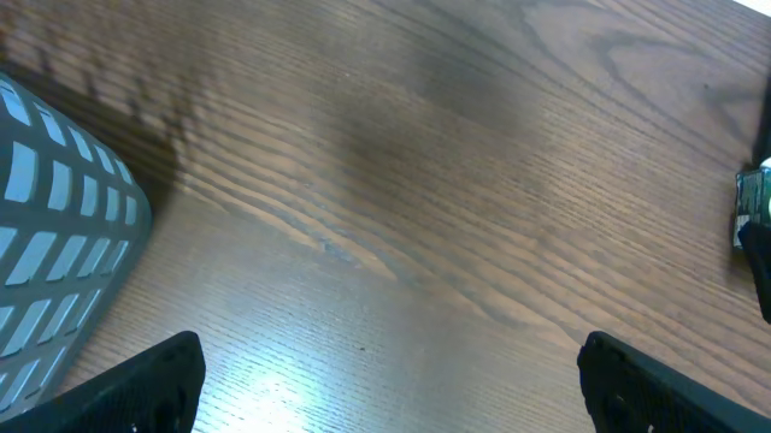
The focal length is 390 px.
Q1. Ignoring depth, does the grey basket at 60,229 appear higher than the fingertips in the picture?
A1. Yes.

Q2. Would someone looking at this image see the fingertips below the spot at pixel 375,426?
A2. No.

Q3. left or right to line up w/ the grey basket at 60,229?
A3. Left.

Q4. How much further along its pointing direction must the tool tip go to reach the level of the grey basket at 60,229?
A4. 8.3 cm.

